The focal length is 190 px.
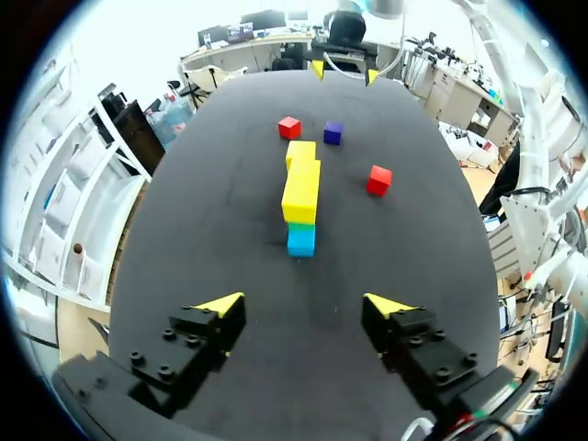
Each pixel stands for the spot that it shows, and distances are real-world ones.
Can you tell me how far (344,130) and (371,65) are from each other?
0.527 ft

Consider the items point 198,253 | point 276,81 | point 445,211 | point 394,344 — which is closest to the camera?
point 394,344

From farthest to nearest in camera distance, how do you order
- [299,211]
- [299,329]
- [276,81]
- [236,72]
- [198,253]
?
[236,72], [276,81], [198,253], [299,329], [299,211]

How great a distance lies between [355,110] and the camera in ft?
1.315

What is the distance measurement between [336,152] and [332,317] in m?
0.267

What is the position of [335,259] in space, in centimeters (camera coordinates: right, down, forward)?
(4.1, 4.4, 23.9)

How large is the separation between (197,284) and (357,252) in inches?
8.56

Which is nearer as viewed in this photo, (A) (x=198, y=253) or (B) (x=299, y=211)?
(B) (x=299, y=211)

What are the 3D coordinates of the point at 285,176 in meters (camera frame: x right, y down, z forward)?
(-0.028, -0.076, 0.302)

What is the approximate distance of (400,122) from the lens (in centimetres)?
38.6

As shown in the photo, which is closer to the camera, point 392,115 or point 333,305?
point 333,305

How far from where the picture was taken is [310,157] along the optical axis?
201mm

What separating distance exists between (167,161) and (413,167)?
1.691ft

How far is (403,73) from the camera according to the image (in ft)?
5.640

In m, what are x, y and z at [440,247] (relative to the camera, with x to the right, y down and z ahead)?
(0.209, 0.035, 0.240)

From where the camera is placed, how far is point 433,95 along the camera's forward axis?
1343 millimetres

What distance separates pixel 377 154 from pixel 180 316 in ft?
1.202

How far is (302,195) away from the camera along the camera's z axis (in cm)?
17.5

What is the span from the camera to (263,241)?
252 millimetres

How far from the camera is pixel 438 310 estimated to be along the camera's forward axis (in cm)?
19.8

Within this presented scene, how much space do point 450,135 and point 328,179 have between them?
6.199 feet

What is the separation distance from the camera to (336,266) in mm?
235

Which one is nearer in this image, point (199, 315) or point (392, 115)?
point (199, 315)
